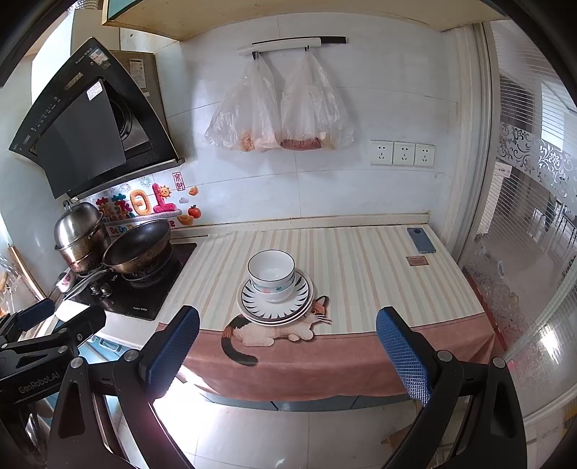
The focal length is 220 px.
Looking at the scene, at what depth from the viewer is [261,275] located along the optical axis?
55.2 cm

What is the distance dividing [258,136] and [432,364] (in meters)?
0.688

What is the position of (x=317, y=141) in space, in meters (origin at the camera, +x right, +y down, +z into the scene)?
(0.091, -0.309, 0.614)

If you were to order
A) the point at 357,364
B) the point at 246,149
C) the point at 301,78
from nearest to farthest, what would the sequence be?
the point at 357,364
the point at 301,78
the point at 246,149

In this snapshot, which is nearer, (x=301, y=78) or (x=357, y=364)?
(x=357, y=364)

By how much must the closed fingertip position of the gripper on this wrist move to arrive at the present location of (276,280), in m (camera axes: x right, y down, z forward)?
(-0.026, 0.048, 0.384)

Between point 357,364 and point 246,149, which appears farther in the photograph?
point 246,149

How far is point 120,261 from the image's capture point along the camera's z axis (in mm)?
695

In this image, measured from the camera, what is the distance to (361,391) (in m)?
0.512

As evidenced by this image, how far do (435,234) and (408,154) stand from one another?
0.368 meters

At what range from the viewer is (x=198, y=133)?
0.701 metres

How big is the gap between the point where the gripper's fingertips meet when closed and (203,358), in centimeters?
48.0

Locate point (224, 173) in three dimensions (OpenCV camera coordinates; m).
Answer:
(-0.238, -0.271, 0.799)

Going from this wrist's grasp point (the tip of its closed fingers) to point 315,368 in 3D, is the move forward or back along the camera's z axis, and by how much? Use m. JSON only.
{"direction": "forward", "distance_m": 0.324}

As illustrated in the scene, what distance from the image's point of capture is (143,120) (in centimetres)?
52.9

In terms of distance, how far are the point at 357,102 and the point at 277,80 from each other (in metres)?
0.272

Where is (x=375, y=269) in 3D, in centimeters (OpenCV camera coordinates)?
(28.7, 8.2, 67.6)

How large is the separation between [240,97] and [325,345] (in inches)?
29.16

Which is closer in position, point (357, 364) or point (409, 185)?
point (357, 364)

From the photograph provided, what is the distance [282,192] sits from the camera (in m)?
0.837

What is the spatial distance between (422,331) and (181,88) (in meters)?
1.082

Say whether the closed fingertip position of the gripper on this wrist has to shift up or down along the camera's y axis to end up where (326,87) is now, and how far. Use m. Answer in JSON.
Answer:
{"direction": "up", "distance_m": 0.503}

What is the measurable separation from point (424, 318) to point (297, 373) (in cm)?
36.5

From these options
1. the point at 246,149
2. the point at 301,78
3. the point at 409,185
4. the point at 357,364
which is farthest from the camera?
the point at 409,185

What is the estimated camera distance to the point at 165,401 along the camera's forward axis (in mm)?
948

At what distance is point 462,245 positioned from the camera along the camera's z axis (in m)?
0.693

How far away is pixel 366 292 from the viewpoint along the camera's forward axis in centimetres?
60.7
